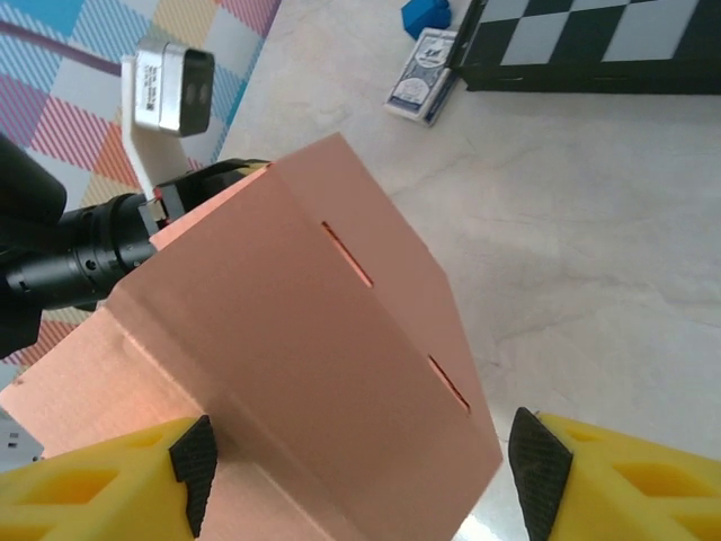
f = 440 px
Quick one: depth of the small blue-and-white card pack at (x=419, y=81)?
Roughly 17.3 in

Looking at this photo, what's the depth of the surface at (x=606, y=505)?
Roughly 2.3 in

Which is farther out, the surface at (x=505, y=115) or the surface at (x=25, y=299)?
The surface at (x=505, y=115)

